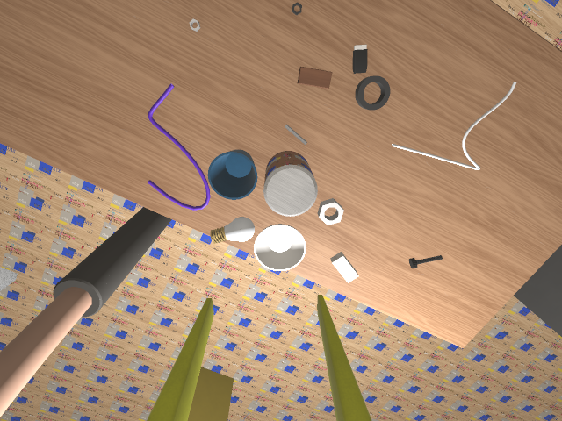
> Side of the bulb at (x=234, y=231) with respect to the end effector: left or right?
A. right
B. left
B
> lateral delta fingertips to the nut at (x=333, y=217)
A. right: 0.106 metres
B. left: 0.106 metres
A
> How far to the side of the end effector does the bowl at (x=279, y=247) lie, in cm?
right: 1.2 centimetres
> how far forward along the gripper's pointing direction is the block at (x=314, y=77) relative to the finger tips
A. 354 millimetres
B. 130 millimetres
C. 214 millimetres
A
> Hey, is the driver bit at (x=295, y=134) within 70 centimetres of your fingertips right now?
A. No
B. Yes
B
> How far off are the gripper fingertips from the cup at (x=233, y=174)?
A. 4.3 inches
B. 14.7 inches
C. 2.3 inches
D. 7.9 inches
B
